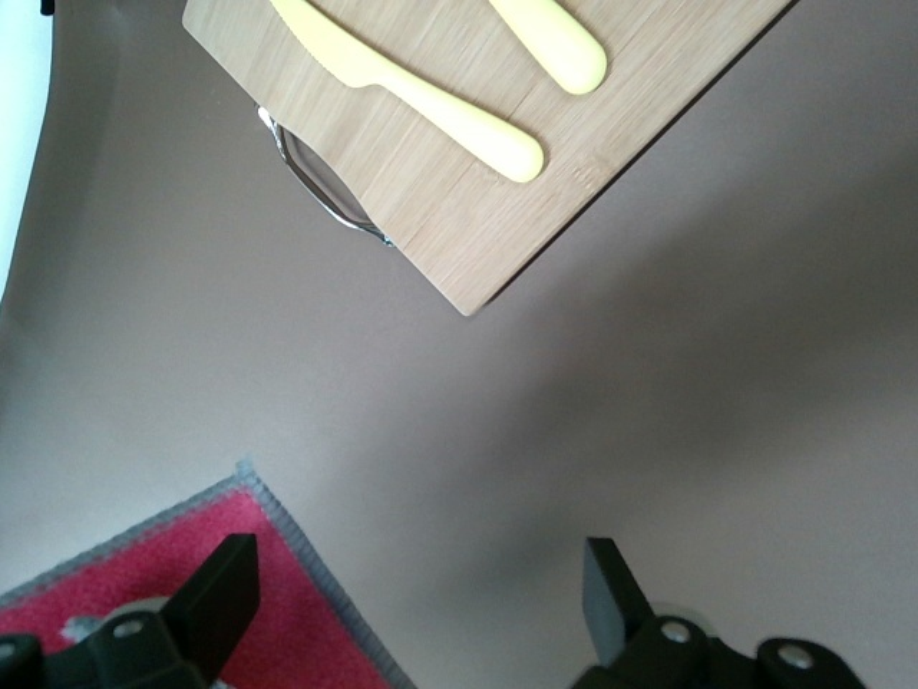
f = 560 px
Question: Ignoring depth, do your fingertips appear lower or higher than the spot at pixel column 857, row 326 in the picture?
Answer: lower

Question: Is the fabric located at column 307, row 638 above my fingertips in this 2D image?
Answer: no

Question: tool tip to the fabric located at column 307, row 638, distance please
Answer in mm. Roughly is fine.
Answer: 40 millimeters

